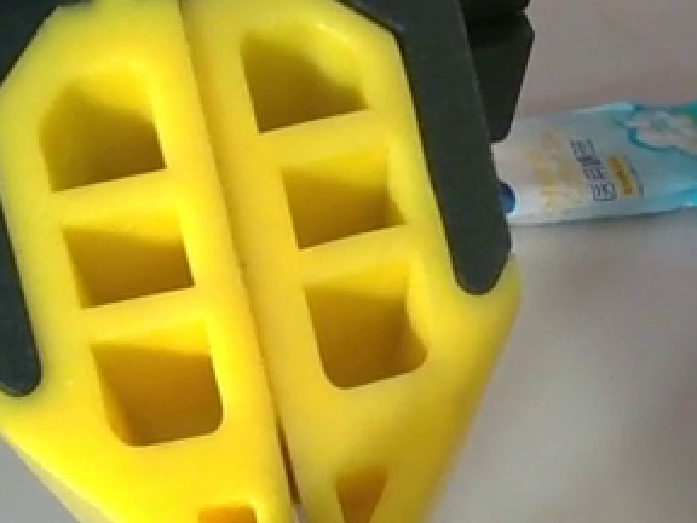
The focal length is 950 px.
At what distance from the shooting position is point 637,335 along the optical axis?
0.378 meters

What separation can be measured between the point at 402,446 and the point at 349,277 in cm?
1.6

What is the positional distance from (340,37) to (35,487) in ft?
0.839

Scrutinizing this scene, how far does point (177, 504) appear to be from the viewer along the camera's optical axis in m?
0.082

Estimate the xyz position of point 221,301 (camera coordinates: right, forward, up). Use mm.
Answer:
(-11, 85, -4)

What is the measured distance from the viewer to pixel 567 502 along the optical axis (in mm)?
312

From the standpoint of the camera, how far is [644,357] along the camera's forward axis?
1.208 ft

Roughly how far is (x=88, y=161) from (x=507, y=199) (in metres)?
0.346

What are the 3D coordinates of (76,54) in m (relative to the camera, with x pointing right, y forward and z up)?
(-0.025, 0.089, 0.019)

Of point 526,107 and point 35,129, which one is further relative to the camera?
point 526,107

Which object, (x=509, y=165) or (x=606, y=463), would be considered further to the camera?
(x=509, y=165)

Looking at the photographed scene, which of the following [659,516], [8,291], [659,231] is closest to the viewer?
[8,291]

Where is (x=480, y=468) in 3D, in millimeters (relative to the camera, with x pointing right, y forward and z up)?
(45, 321, -71)

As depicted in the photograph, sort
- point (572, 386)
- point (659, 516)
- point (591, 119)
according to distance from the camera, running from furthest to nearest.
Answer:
point (591, 119), point (572, 386), point (659, 516)

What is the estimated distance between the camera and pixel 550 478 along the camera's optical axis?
319 millimetres

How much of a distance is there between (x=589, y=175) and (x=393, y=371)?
35.7 centimetres

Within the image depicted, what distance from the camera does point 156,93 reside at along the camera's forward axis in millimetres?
89

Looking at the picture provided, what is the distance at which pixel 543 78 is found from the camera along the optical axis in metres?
0.538

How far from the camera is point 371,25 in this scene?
9.3 centimetres

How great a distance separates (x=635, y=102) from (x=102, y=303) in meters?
0.442

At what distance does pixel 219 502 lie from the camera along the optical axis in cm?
8.2

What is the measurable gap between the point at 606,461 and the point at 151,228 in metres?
0.271
